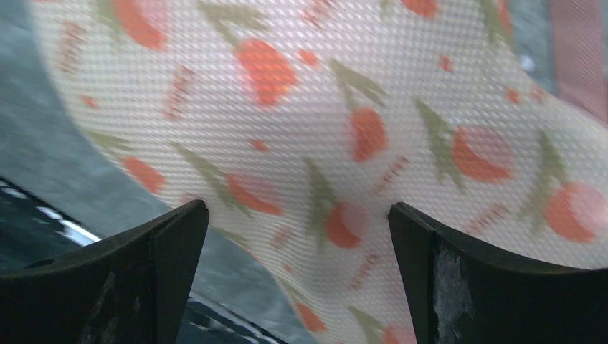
the pink strap L/R: right
the pink strap range from camera (m): 0.159
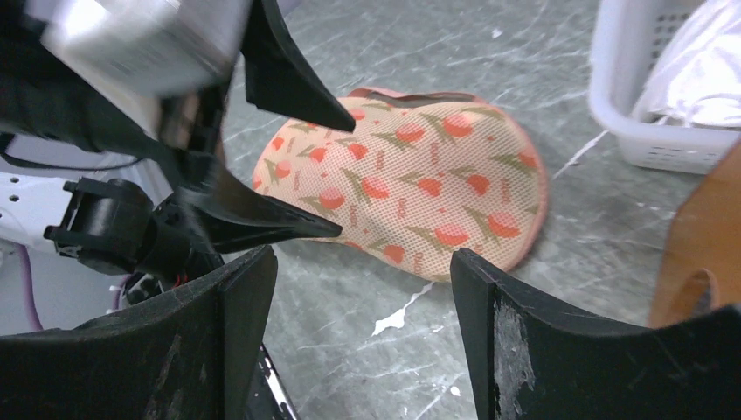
the white basket located at column 639, row 24 L/R: right
the white basket located at column 639, row 24 range from camera (m): 0.337
